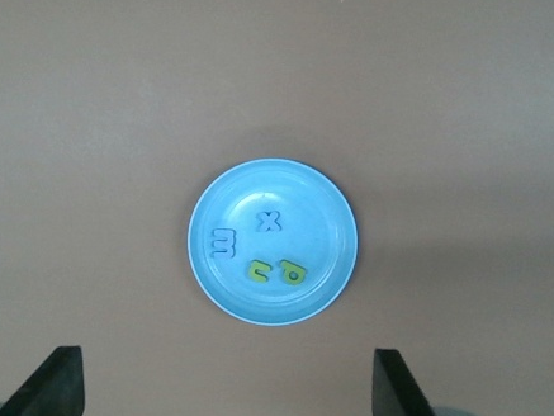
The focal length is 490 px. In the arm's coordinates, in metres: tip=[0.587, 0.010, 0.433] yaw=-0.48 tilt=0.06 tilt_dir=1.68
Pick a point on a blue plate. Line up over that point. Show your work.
Blue plate: pixel (273, 226)
Where the gripper would land: (263, 228)
Offset right in the image ≈ 0.012 m
Offset up in the image ≈ 0.003 m
Image right, in the arm's axes = (cos(yaw), sin(yaw)) = (cos(-0.48), sin(-0.48)) = (0.887, -0.462)
Image up, in the arm's axes = (-sin(yaw), cos(yaw)) = (0.462, 0.887)
Move = offset right · image right + offset up · image up = 0.012 · (0.887, -0.462) + 0.003 · (0.462, 0.887) = (0.012, -0.003) m
Target = tip + move = (0.587, 0.010) + (0.012, -0.003) = (0.599, 0.007) m
Length of the move = √(0.012² + (-0.003)²) = 0.012 m
Lined up already (within 0.02 m)? 0.012 < 0.02, so yes
